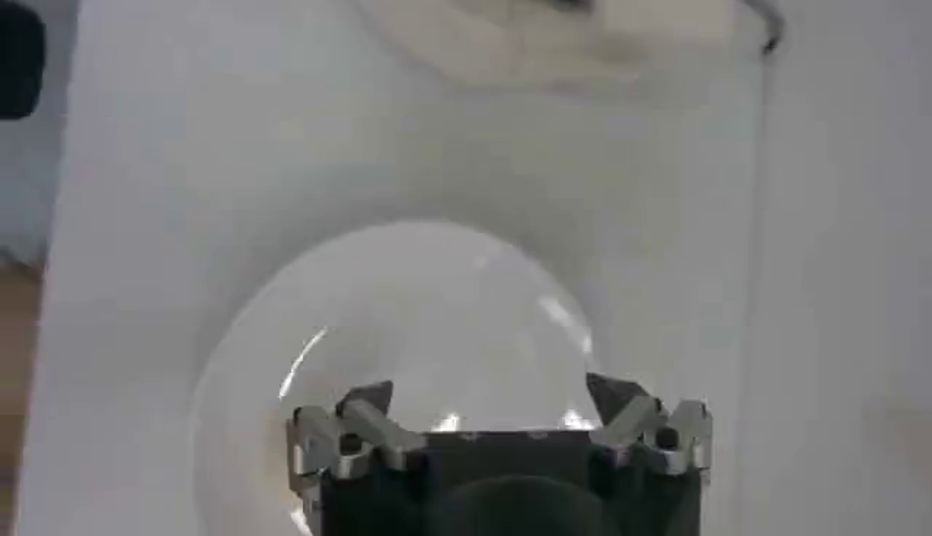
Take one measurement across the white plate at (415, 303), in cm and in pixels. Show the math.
Real span ≈ 28.2 cm
Opposite edges: (192, 433), (565, 293)
Apparent span = √((565 − 192)² + (433 − 293)²) = 398 px
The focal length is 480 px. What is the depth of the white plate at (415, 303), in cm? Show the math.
Depth = focal length × real span / apparent span = 480 × 28.2 / 398 = 34.0 cm
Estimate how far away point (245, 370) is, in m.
0.321
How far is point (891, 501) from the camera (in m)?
0.522
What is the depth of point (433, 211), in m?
0.372
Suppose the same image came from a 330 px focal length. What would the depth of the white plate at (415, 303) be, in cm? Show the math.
Depth = focal length × real span / apparent span = 330 × 28.2 / 398 = 23.4 cm
